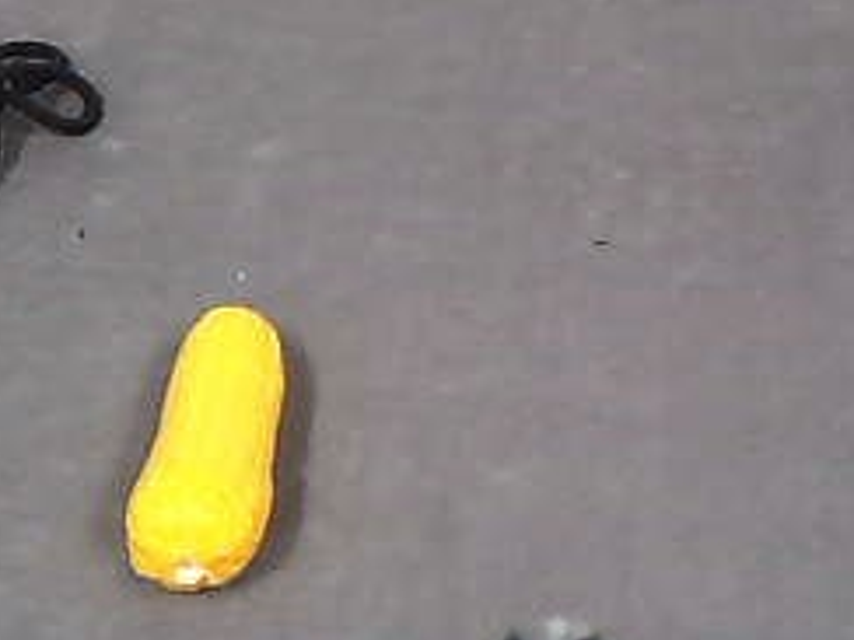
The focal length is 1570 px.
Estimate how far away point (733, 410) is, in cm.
60.9
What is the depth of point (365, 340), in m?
0.630
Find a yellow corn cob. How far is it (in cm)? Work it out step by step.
Location: (211, 449)
Opposite edges: (151, 438), (278, 461)
Size in the image = √((278 - 151)² + (461 - 438)²) = 129 px
True size ≈ 4.4 cm
Depth = focal length · true size / size in the image = 1570 · 4.4 / 129 = 53.6 cm
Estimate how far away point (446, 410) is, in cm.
60.4
